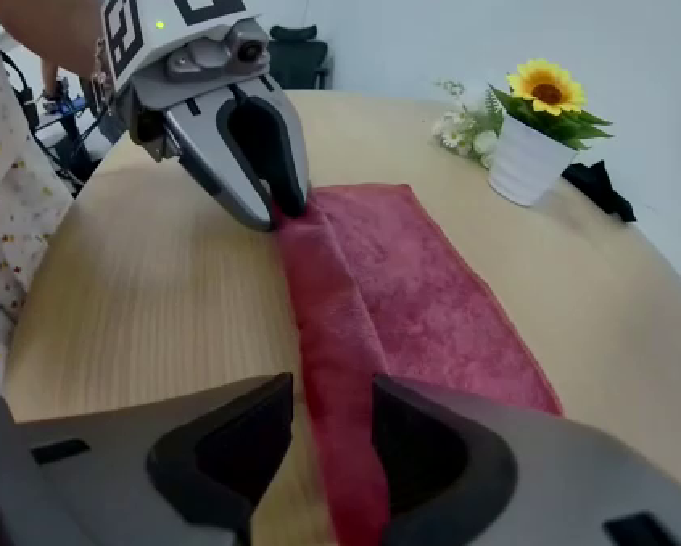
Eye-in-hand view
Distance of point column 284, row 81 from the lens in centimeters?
140.9
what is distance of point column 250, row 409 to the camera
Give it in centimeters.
7.1
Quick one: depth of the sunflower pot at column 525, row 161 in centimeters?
24.0
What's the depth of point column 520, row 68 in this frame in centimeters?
19.9
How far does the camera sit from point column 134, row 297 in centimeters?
13.1
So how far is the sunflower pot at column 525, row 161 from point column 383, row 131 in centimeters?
23.8
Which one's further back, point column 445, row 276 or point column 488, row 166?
point column 488, row 166
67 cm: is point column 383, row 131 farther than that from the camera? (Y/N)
N
